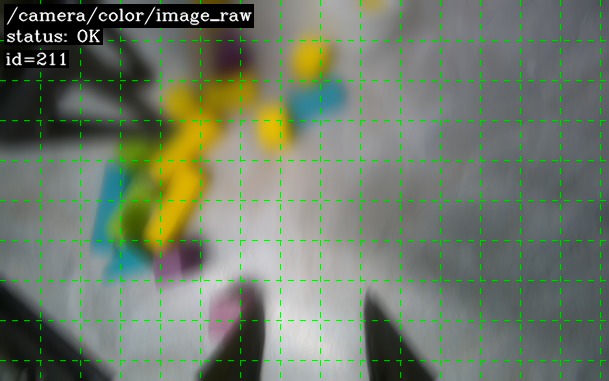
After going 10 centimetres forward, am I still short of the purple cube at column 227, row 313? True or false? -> False.
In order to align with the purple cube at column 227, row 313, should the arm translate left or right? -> left
